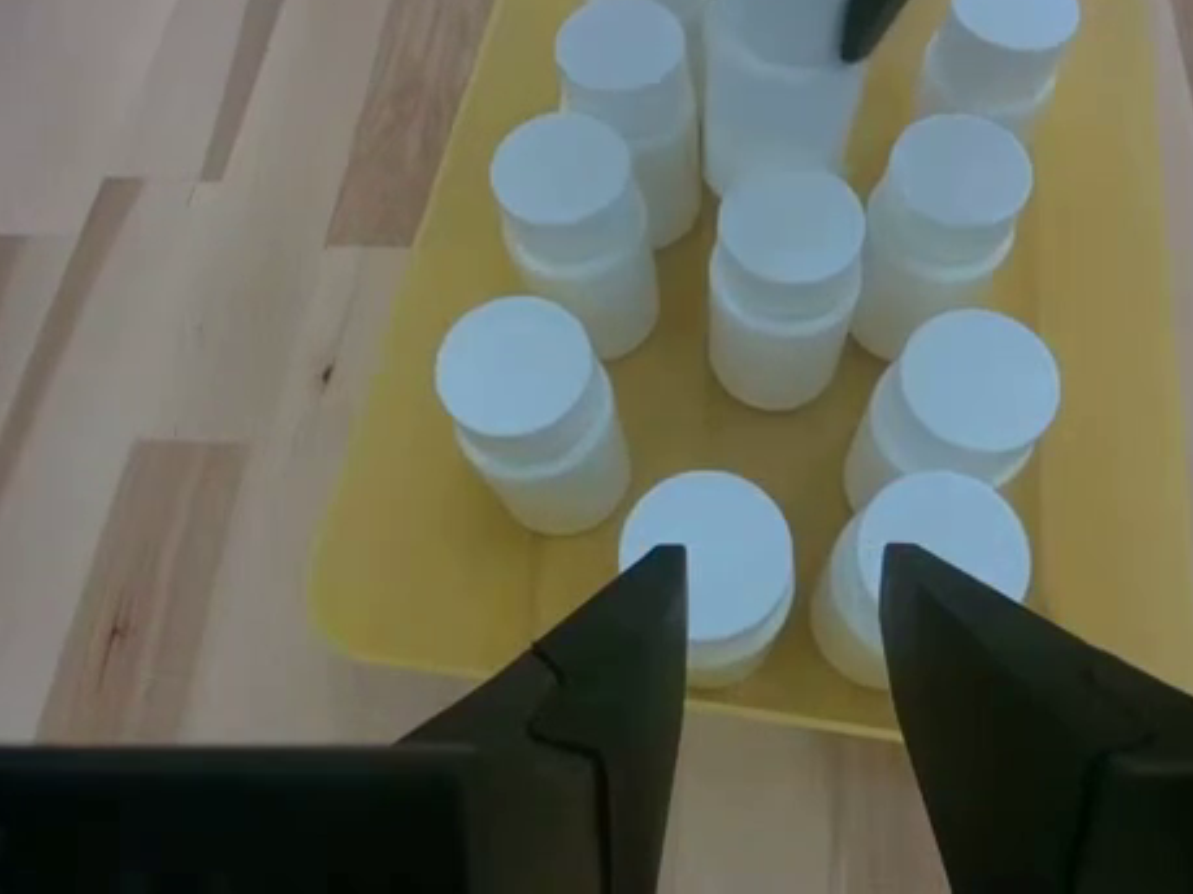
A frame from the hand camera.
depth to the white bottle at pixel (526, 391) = 18.8 centimeters
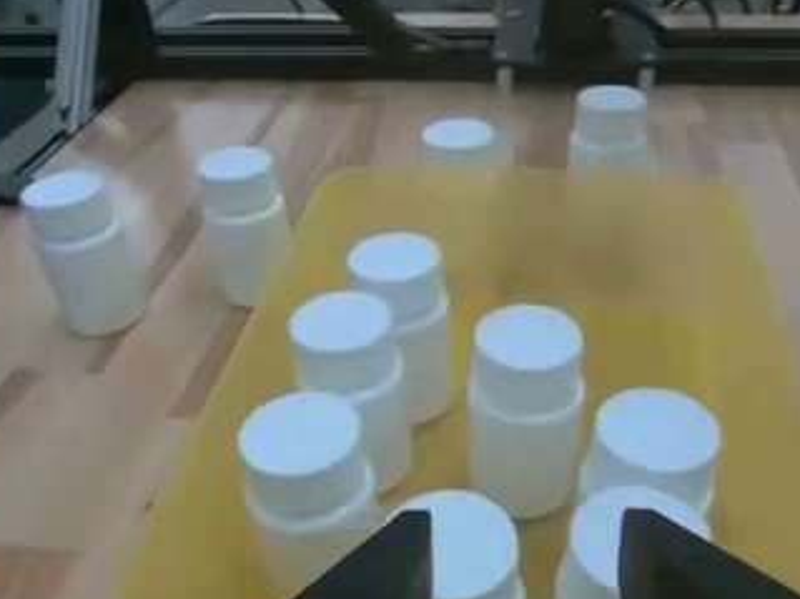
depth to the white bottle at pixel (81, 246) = 36.8 centimeters
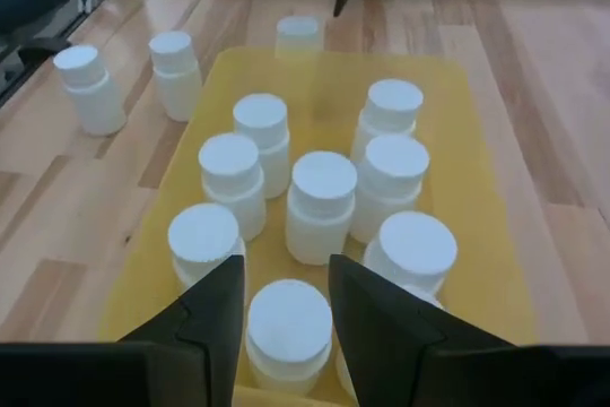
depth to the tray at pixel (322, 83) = 30.8 centimeters
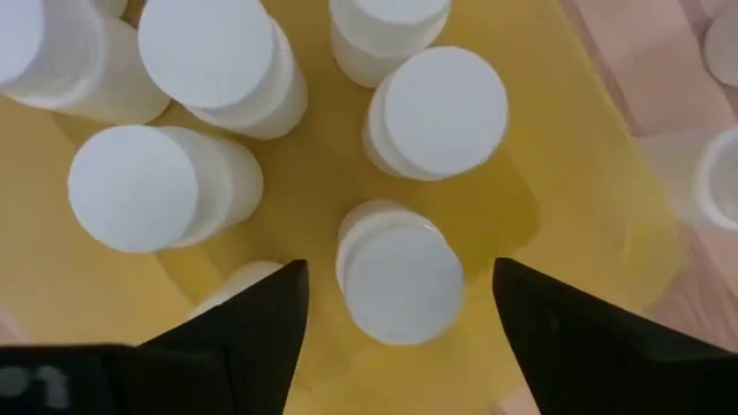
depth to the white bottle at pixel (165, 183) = 10.2 centimeters
